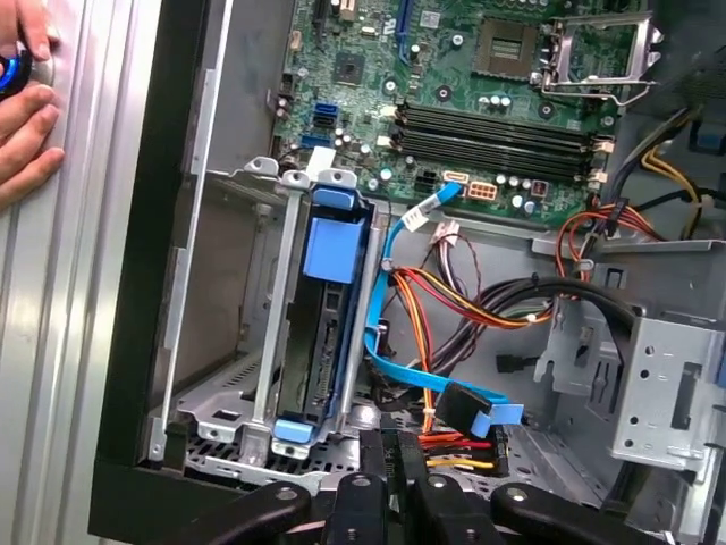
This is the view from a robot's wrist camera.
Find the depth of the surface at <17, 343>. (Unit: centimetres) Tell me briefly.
Roughly 38.5 cm.
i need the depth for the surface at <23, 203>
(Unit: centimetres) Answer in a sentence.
It's 37.8 cm away.
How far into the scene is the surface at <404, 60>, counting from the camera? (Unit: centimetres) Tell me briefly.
Depth: 31.9 cm.
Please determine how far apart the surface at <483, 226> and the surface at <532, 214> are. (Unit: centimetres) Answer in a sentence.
They're about 3.6 cm apart.
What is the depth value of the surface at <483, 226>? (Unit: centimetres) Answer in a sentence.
It's about 34.0 cm away.
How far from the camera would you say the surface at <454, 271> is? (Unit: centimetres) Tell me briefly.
34.4 cm, roughly.
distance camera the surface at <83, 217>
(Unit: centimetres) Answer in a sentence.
I'd estimate 37.5 cm.
